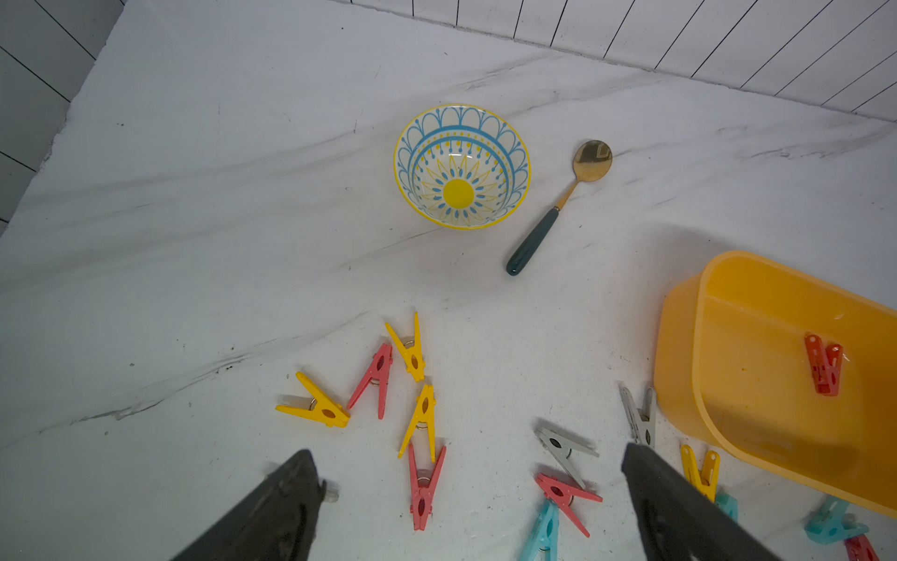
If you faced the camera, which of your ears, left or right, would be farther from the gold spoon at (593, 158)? right
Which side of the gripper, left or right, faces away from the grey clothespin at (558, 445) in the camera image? left
